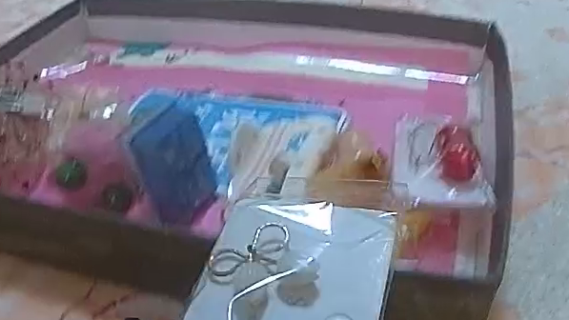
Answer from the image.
If this image were split down the middle into two tiles, which tile would hold the part of the shallow brown box at 432,311, left or right?
A) right
B) left
A

If an object at the centre and the shallow brown box at 432,311 were listed from right to left, would the shallow brown box at 432,311 be listed after or before the centre object?
A) after
B) before
B

